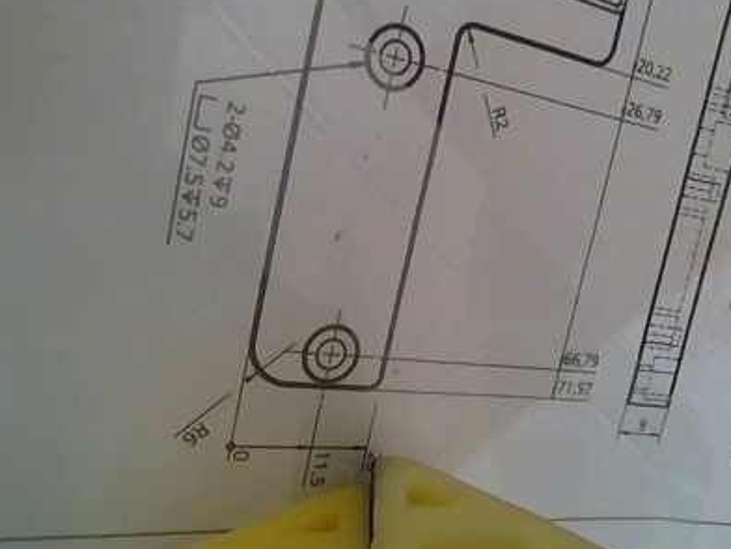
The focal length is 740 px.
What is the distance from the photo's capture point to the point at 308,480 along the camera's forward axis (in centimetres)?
9.3

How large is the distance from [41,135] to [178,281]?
2.1 cm

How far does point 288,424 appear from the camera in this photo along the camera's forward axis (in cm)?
9.0

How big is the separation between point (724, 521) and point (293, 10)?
0.360 feet

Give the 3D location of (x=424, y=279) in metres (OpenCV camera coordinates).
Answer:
(0.007, 0.000, 0.092)

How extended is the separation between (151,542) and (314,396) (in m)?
0.025

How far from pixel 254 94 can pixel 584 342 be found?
0.190 ft

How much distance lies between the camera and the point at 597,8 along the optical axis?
0.091 m

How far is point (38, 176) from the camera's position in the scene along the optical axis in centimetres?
7.3

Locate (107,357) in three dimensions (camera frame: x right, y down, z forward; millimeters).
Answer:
(-28, 9, 81)

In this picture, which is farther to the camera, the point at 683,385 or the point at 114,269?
the point at 683,385

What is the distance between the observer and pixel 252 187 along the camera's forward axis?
0.081 meters

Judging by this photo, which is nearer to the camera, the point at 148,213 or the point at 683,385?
the point at 148,213

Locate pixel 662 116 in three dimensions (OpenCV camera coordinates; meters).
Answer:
(0.041, -0.022, 0.100)

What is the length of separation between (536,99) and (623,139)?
1.6cm

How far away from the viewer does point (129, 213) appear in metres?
0.077

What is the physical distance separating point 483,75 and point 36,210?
52 millimetres

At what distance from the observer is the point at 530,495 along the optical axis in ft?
0.355

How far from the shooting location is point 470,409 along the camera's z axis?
0.326 ft

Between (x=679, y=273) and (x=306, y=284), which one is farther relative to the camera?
(x=679, y=273)

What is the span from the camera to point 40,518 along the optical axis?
83 mm
